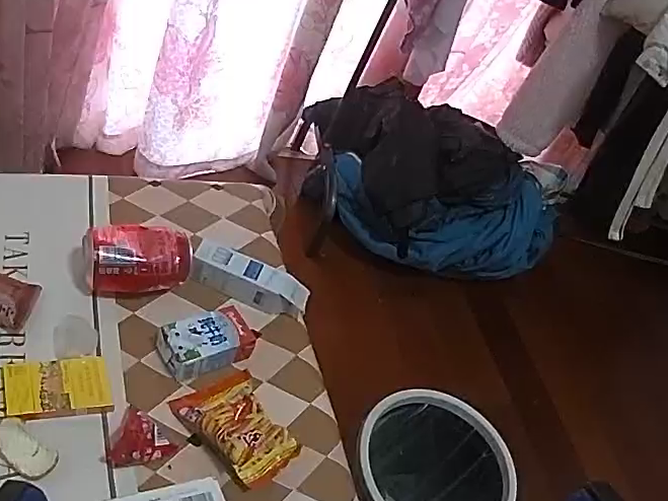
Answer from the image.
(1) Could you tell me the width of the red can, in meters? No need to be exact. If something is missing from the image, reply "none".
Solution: 0.08 m
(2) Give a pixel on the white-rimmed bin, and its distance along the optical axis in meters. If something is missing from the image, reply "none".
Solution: (437,470), 0.97 m
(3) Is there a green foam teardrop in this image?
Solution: No
